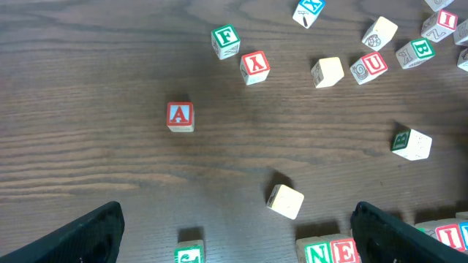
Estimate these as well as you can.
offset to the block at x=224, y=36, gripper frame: 0.6 inches to the left, 1.8 inches up, 10.6 inches forward
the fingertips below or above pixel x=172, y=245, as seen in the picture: above
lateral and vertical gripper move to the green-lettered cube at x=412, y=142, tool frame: 9.0 inches to the right, 2.9 inches down
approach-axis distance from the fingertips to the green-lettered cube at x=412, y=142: 7.7 inches
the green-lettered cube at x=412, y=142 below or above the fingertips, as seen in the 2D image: above
